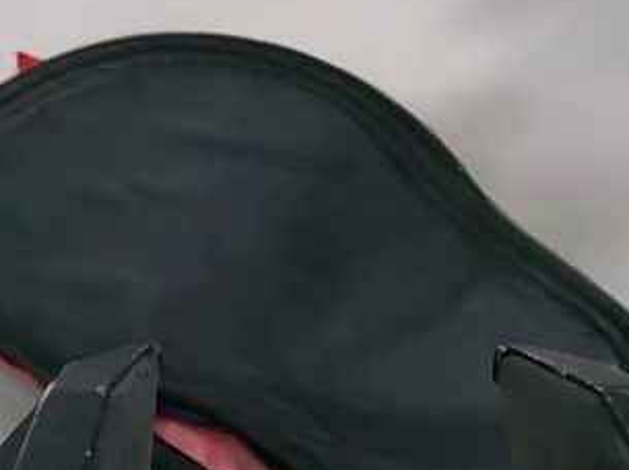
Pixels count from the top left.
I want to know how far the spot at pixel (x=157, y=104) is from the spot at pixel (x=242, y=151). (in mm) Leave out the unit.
46
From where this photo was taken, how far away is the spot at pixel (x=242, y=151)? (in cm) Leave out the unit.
30.4
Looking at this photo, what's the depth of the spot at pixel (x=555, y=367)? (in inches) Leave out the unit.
3.6
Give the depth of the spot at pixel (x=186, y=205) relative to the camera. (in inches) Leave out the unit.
11.2
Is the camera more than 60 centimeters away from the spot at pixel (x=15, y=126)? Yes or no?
No.
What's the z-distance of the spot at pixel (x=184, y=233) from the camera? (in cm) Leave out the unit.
27.4
